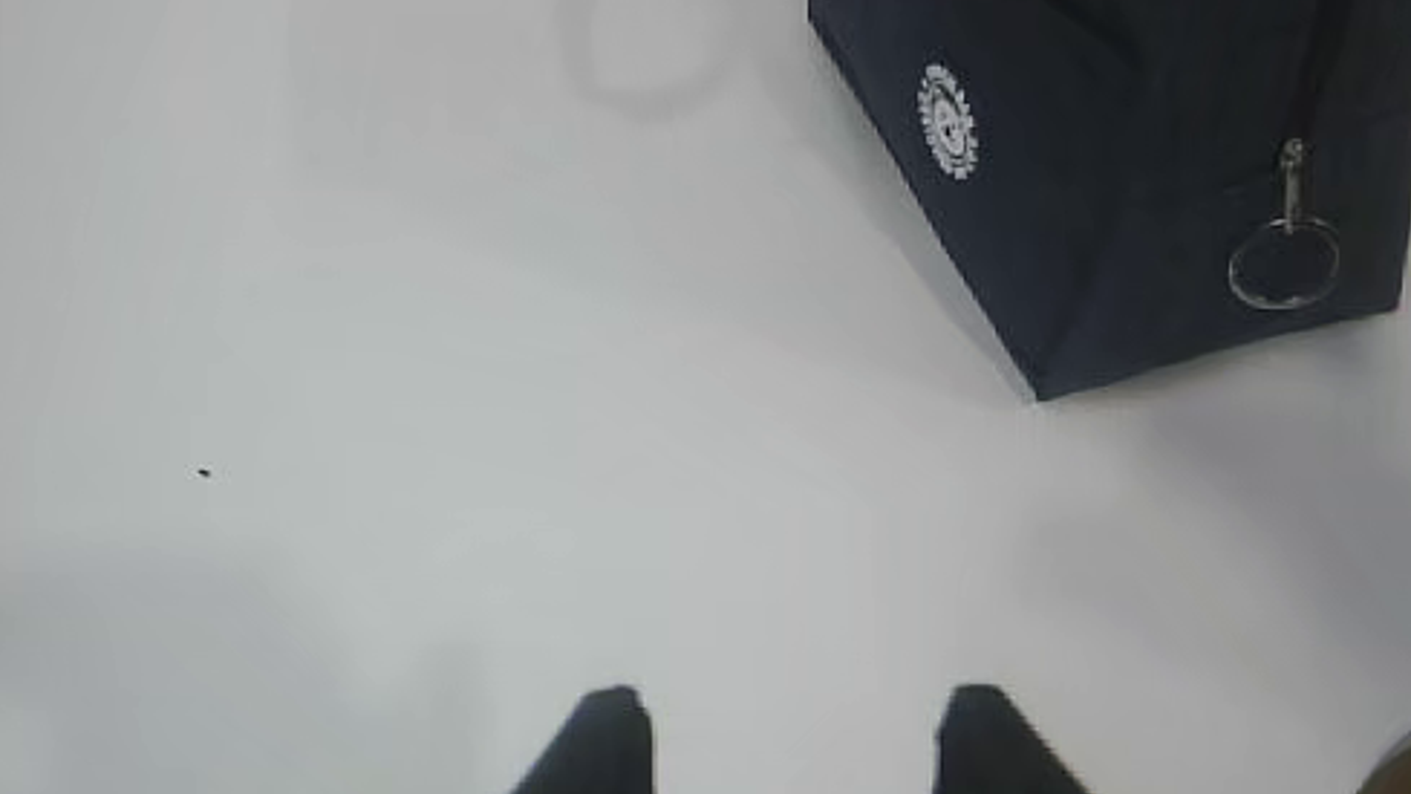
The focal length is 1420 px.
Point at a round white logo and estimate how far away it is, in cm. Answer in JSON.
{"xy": [944, 108], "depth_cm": 43.0}
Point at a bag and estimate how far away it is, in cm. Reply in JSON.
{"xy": [1138, 12], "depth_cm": 33.6}
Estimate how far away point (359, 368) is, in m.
0.460
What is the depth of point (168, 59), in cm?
56.2
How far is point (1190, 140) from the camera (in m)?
0.360
